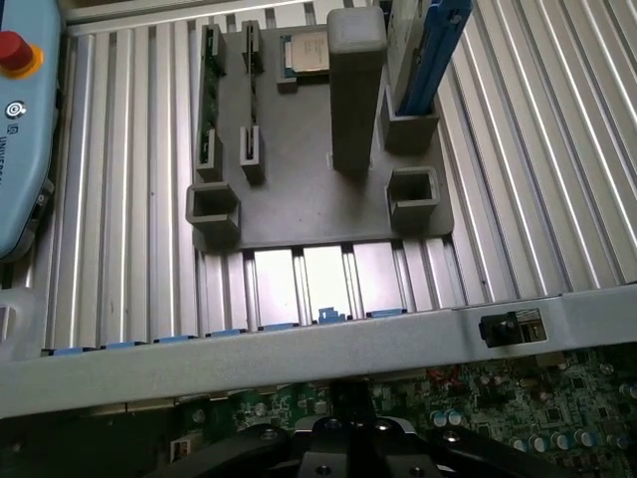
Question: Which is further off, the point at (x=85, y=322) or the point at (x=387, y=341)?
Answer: point at (x=85, y=322)

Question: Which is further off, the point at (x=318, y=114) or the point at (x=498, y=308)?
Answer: point at (x=318, y=114)

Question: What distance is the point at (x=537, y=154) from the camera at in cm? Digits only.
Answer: 33.2

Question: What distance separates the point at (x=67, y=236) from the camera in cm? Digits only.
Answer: 32.8

